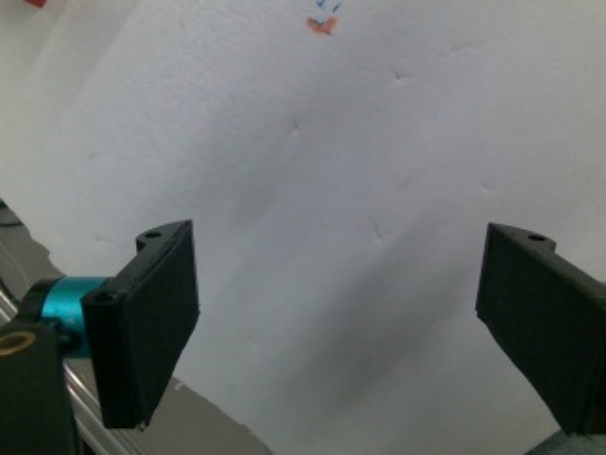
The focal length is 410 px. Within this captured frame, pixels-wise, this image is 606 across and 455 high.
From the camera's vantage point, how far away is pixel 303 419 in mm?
143

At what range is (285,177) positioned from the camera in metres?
0.133

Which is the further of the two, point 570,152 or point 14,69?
point 14,69

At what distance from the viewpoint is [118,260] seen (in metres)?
0.150

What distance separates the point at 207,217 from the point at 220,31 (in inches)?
2.37

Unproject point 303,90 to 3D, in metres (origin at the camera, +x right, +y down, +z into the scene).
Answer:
(0.000, -0.043, 0.128)

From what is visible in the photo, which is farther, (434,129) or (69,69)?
(69,69)

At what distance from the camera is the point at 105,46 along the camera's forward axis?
0.140m

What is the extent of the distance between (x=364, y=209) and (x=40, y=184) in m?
0.121

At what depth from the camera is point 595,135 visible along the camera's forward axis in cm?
11.2

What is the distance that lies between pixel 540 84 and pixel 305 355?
4.26 inches

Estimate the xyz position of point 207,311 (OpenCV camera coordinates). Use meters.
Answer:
(-0.034, 0.030, 0.145)

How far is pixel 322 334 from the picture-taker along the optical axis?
0.450 ft

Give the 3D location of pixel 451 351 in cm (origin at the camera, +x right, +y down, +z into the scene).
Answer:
(4.6, 3.9, 12.9)

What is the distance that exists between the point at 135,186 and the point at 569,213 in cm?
13.8

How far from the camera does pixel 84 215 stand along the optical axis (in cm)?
15.1

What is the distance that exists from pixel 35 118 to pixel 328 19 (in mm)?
113

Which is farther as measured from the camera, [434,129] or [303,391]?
[303,391]

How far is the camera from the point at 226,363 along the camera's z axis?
0.480ft

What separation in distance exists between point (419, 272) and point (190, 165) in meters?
0.083

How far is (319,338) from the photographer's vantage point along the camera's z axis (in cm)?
13.8
